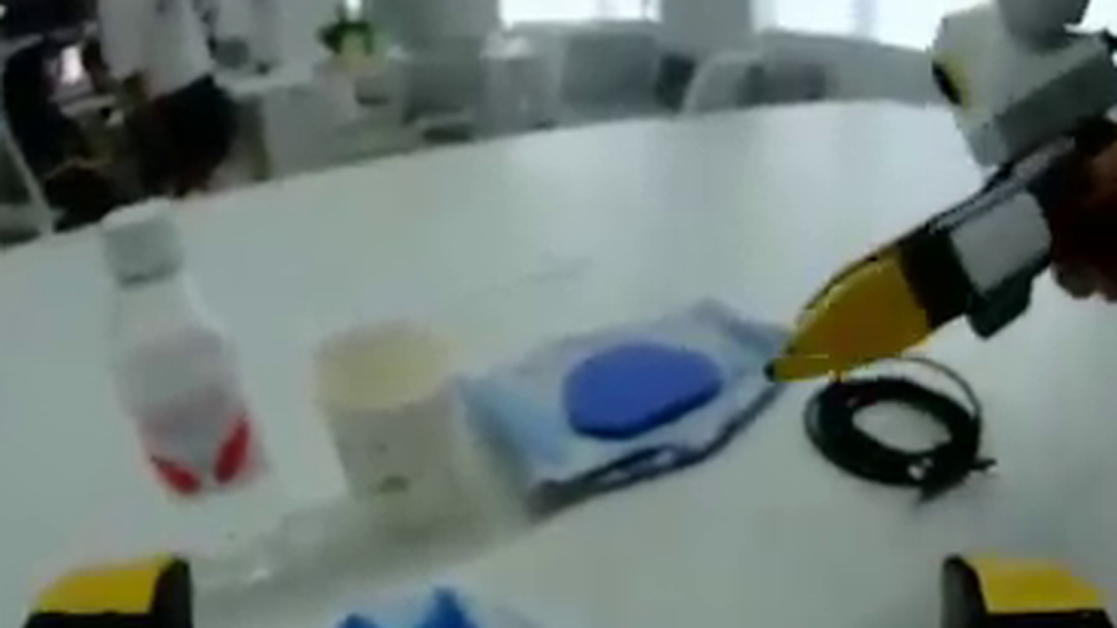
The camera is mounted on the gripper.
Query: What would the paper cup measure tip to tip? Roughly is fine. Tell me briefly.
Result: 102 mm.
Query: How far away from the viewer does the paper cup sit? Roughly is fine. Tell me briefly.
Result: Approximately 283 mm.
